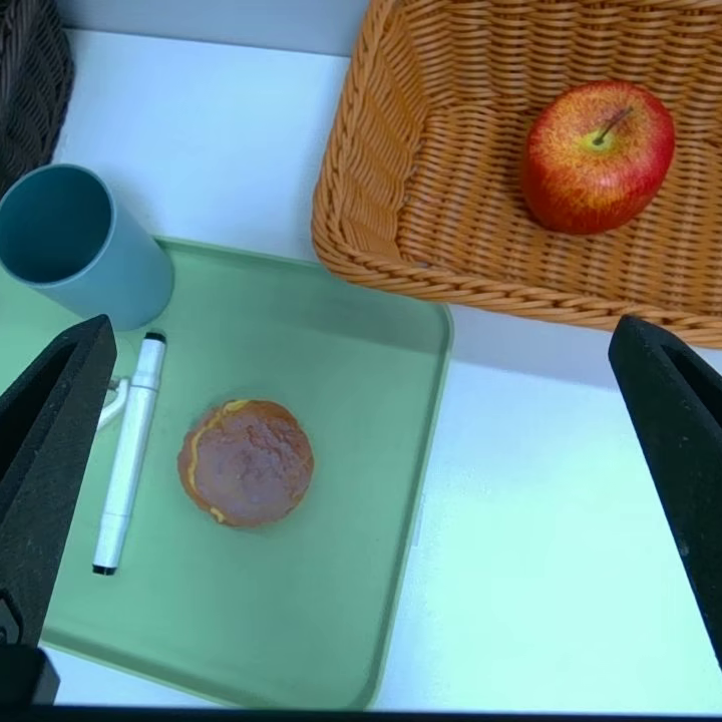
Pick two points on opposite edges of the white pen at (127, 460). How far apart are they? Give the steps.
Physical size ≈ 15.4 cm
Opposite edges: (103, 573), (155, 332)
Size in pixels = sqrt((155 - 103)^2 + (573 - 332)^2) = 247 px
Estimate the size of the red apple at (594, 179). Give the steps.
Physical size ≈ 8.1 cm
Opposite edges: (585, 233), (611, 81)
Size in pixels = sqrt((611 - 585)^2 + (233 - 81)^2) = 154 px
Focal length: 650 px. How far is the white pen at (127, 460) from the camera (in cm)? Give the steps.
Depth = focal length * physical size / size in pixels = 650 * 15.4 / 247 = 40.5 cm
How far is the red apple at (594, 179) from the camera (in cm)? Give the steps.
Depth = focal length * physical size / size in pixels = 650 * 8.1 / 154 = 34.2 cm
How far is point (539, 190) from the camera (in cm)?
36.0
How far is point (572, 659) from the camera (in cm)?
35.6
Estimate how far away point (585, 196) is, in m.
0.344
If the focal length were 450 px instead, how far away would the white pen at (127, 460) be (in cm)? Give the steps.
Depth = focal length * physical size / size in pixels = 450 * 15.4 / 247 = 28.1 cm
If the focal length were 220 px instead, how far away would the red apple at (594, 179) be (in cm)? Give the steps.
Depth = focal length * physical size / size in pixels = 220 * 8.1 / 154 = 11.6 cm
